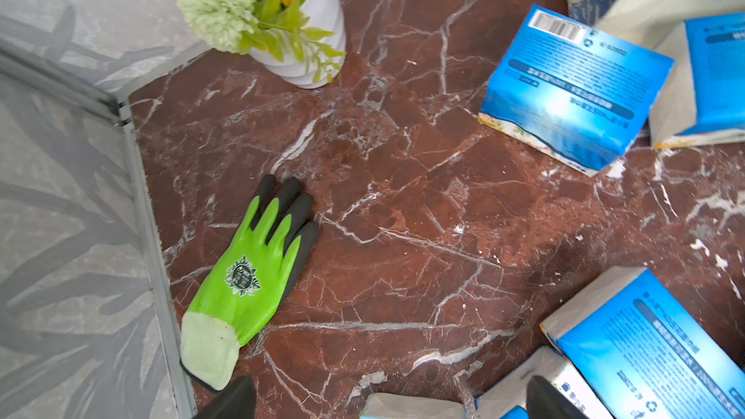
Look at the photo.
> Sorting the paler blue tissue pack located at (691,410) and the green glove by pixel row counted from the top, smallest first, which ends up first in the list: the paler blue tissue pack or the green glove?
The green glove.
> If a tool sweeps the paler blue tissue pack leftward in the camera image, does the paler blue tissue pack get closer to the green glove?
Yes.
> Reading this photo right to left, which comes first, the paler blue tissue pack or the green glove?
The paler blue tissue pack.
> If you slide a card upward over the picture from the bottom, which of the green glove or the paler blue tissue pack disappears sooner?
The paler blue tissue pack.
